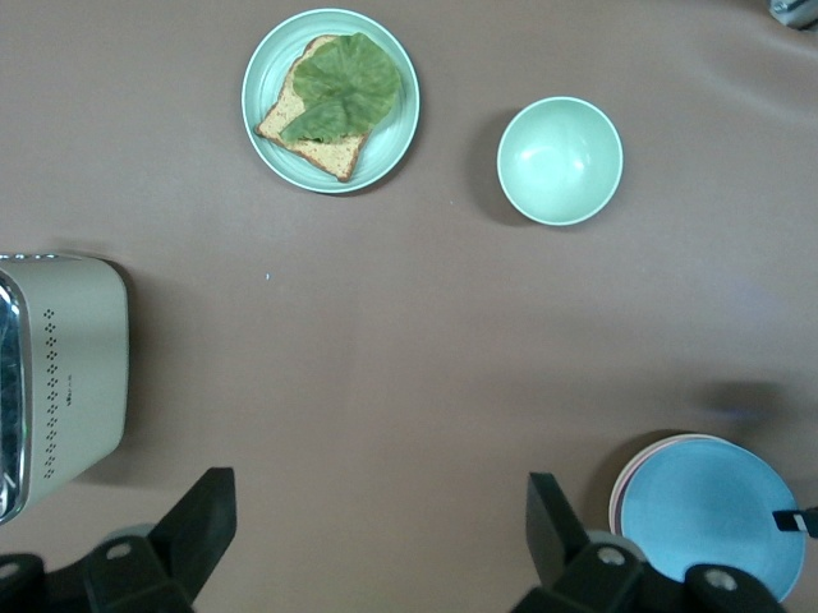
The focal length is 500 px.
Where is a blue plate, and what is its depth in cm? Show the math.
Pixel: (699, 501)
Opposite edges: (624, 496), (775, 524)
Apparent span = √((775 - 624)² + (524 - 496)²) = 154 px
Physical span ≈ 18.3 cm
Depth = focal length × physical span / apparent span = 500 × 18.3 / 154 = 59.4 cm
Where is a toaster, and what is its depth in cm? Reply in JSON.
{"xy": [64, 303], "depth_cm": 48.0}
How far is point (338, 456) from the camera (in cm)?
62.2
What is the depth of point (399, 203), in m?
0.584
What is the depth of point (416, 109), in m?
0.550
